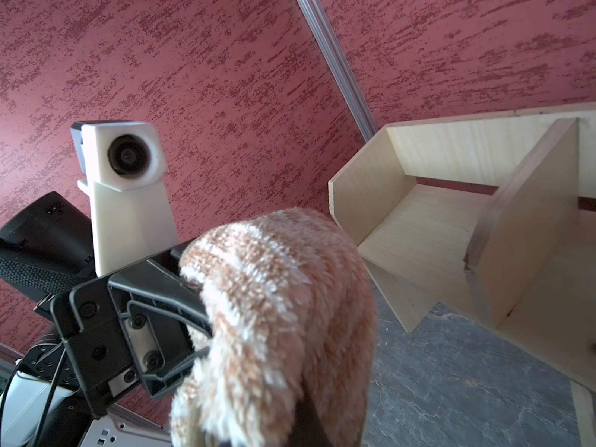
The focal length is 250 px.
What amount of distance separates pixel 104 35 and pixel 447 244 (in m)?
0.70

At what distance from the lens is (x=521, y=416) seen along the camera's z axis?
0.39m

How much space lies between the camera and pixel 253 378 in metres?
0.06

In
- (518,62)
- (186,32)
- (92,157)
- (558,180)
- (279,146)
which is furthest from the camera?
(279,146)

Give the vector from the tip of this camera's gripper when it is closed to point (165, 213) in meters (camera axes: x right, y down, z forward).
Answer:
(-0.078, -0.055, 0.060)

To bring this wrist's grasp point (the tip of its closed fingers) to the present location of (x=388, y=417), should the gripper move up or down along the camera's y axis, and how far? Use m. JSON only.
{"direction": "down", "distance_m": 0.269}

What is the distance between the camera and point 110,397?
129mm

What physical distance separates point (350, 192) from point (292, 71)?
43.7cm

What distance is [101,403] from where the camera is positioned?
12.5cm

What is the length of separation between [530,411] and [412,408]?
152mm

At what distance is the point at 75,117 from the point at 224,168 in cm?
32.2

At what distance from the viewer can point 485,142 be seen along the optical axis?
29.3 centimetres

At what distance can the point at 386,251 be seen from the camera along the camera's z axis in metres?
0.39

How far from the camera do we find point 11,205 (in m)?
0.45

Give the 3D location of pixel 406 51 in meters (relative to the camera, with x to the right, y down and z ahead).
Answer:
(0.228, -0.343, 0.554)

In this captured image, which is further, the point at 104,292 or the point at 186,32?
the point at 186,32

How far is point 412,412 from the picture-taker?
1.494 feet

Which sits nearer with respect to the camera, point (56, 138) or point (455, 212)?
point (455, 212)

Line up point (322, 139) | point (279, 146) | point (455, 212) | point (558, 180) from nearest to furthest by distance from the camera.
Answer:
point (558, 180) < point (455, 212) < point (279, 146) < point (322, 139)

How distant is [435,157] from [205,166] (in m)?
0.49

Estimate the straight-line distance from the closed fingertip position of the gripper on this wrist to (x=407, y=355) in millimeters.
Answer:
514

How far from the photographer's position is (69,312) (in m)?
0.12

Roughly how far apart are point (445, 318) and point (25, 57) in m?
0.93

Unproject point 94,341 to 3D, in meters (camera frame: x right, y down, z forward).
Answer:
(-0.107, 0.058, 0.122)

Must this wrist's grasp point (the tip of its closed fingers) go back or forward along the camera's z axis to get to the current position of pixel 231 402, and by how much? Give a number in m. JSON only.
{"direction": "back", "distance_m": 0.034}

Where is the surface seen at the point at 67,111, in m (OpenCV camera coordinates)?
(-0.469, -0.213, 0.457)
